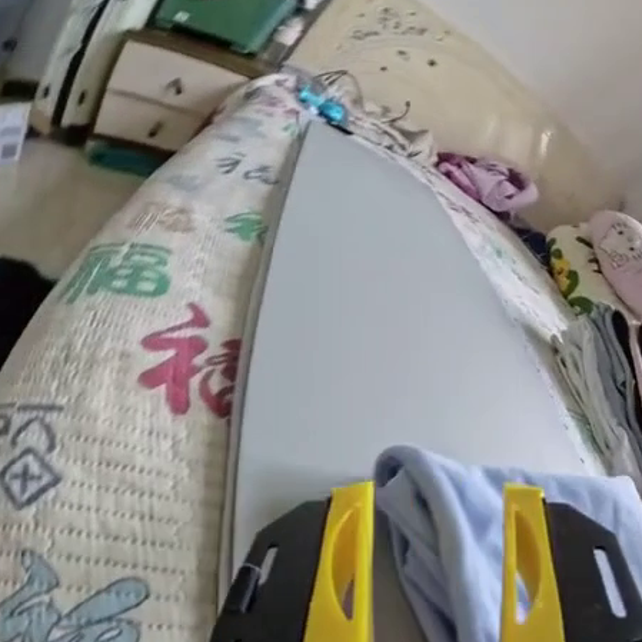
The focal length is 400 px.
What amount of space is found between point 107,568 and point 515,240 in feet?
6.282

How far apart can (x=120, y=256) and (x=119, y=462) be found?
0.754 ft

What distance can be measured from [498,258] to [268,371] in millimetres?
1131

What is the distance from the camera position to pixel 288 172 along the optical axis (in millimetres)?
771

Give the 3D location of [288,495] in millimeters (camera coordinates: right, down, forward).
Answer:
(-23, 101, 227)

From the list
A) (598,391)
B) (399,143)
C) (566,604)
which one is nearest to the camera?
(566,604)

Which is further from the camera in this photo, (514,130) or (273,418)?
(514,130)

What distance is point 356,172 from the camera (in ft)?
3.204

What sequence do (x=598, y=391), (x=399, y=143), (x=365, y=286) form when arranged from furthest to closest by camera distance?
1. (x=399, y=143)
2. (x=598, y=391)
3. (x=365, y=286)

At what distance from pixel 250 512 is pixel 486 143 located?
230.5 centimetres

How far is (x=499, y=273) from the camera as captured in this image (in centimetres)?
105.8

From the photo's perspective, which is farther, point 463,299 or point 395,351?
point 463,299

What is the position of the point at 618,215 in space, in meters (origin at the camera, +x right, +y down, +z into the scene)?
(1.265, -0.599, 1.536)

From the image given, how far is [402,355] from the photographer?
1.375 ft

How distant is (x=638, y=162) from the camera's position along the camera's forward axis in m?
2.056

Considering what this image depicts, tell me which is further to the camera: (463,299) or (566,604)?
(463,299)

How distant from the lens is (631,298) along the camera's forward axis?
4.299 ft

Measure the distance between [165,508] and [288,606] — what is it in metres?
0.160

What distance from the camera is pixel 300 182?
2.311 ft

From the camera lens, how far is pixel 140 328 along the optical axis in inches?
12.13

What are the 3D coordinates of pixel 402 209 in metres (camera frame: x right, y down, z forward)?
(0.172, -0.262, 0.935)

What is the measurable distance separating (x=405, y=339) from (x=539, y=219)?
221.5 cm

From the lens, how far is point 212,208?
21.16 inches
